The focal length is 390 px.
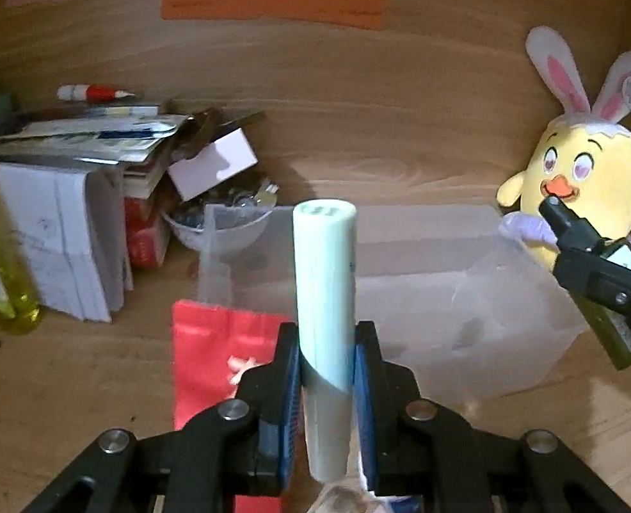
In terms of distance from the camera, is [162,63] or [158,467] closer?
[158,467]

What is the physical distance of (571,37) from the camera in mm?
333

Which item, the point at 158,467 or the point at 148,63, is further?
the point at 148,63

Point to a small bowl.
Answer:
(221, 225)

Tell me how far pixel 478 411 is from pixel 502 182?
307mm

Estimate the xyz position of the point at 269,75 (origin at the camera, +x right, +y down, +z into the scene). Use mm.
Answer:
(-45, -171, 345)

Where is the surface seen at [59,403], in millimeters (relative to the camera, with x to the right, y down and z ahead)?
(-181, 106, 223)

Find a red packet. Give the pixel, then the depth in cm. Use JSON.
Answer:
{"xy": [214, 353], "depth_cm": 16.6}

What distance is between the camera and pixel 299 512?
19.3 centimetres

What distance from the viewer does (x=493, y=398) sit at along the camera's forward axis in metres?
0.26

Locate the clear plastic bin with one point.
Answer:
(464,334)

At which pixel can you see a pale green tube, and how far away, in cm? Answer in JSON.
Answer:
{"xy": [324, 296], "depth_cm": 9.7}

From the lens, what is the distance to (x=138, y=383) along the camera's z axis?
0.25 metres

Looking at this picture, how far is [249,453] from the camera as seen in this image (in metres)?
0.07

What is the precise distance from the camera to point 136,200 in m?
0.29

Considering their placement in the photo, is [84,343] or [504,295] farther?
[504,295]

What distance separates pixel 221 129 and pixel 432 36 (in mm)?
225

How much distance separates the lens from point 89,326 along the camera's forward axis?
282 millimetres

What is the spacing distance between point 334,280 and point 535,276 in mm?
255

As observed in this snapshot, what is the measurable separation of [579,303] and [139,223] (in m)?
0.31

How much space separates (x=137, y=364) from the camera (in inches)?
10.36
